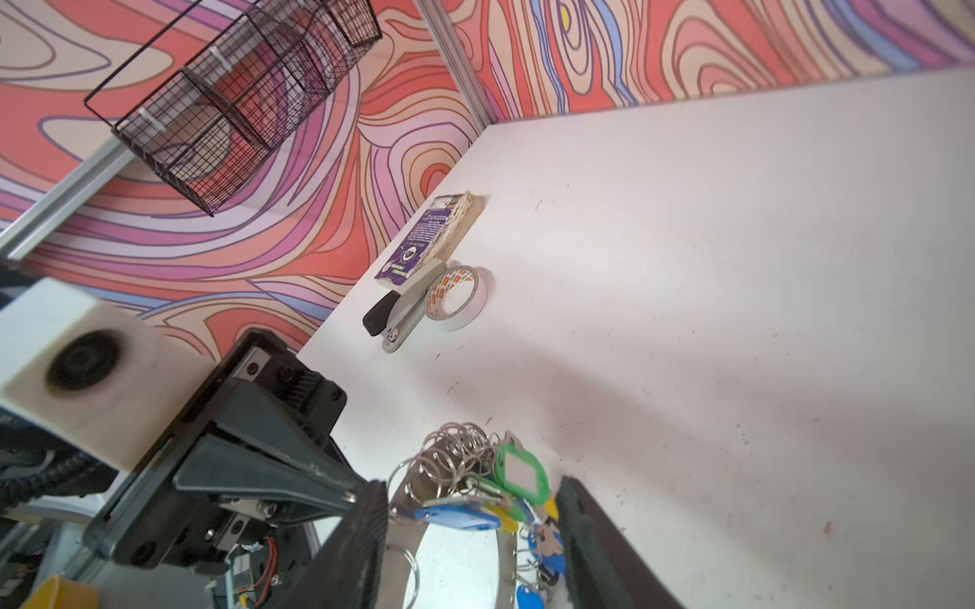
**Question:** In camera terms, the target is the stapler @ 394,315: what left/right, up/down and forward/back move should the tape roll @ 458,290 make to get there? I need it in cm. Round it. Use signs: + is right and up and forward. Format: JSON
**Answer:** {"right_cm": -9, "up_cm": -3, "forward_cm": 1}

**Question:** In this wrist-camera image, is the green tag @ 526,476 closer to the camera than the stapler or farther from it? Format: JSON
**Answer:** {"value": "closer"}

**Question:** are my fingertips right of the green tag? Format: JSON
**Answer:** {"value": false}

